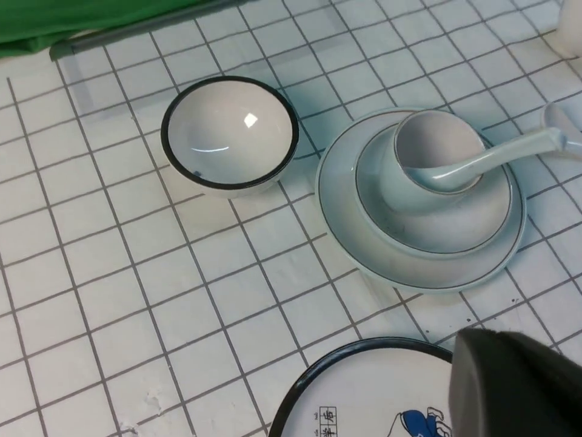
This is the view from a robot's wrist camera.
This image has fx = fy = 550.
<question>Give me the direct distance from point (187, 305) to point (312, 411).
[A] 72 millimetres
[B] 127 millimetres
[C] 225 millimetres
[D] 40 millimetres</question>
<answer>B</answer>
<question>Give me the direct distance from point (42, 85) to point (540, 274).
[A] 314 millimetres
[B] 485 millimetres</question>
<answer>B</answer>
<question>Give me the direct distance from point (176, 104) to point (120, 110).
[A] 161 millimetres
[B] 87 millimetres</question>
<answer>B</answer>
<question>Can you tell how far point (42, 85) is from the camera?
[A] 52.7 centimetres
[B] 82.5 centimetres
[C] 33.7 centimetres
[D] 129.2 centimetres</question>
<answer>A</answer>
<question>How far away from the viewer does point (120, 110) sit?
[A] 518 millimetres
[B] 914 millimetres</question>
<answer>A</answer>
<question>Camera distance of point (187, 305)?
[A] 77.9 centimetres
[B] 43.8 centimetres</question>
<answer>B</answer>
